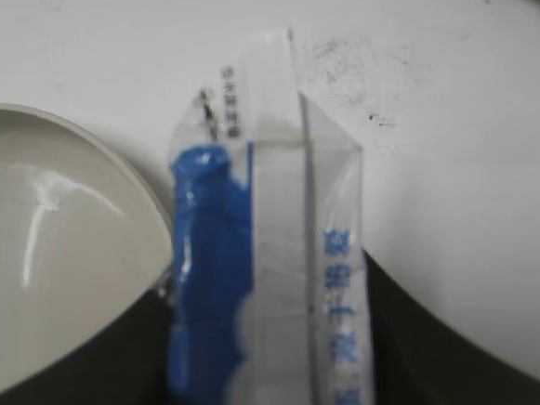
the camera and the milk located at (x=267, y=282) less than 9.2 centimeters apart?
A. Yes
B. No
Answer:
A
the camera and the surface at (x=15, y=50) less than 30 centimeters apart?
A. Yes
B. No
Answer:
A
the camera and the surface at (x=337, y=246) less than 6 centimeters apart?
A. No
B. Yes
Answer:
A
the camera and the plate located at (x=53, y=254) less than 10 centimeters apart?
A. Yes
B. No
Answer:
B
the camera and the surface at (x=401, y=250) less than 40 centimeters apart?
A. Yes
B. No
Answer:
A
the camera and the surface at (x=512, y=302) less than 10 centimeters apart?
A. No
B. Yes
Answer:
A
